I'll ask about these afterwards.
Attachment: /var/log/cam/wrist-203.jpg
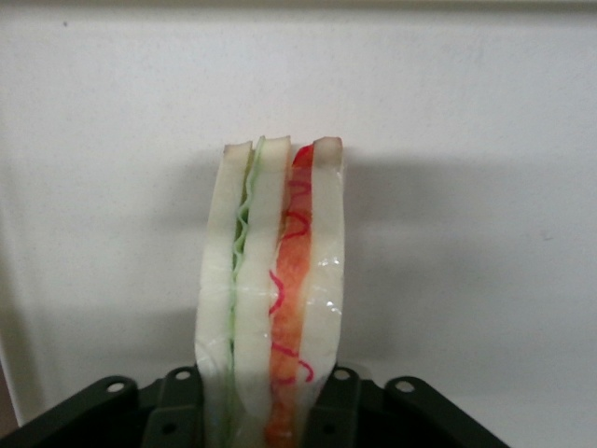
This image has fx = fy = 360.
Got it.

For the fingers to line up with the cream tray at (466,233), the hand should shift 4 inches to the right.
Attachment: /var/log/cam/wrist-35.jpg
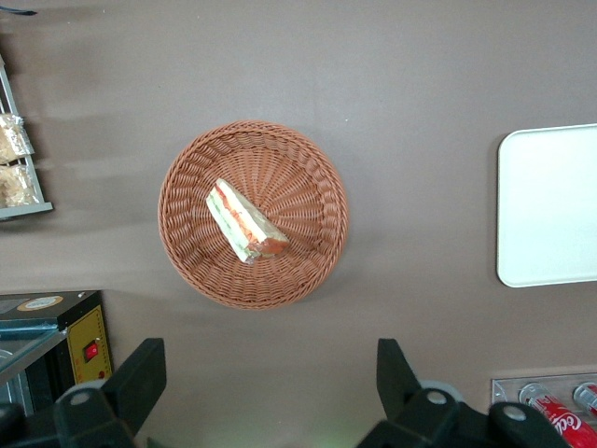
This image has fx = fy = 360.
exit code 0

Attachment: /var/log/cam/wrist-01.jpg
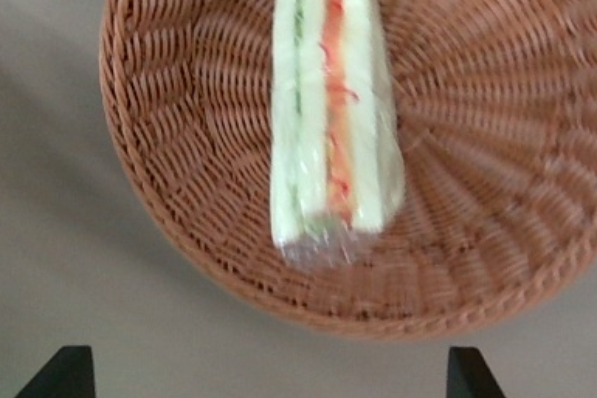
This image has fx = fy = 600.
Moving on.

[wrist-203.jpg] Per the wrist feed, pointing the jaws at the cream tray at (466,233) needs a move up.
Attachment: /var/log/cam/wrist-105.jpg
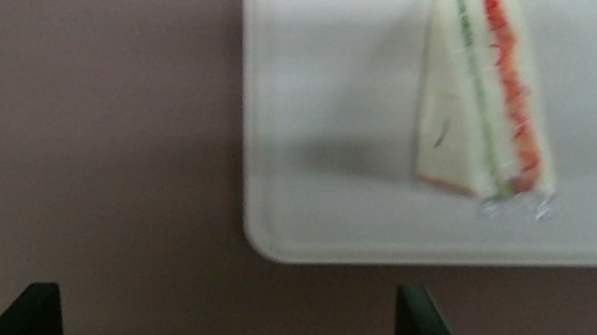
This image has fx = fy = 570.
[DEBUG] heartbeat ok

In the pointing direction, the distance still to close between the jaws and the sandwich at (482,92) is 6 inches.
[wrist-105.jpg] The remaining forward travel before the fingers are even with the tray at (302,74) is 9 inches.
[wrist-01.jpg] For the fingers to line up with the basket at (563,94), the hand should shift 6 inches to the right.
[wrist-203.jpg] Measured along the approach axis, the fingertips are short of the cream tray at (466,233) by 1 inch.
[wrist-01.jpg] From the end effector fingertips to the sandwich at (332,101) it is 5 inches.
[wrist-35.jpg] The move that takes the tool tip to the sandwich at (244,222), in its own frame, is 3 inches to the left, 0 inches up and 14 inches forward.
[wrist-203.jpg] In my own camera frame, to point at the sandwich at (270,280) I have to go up.
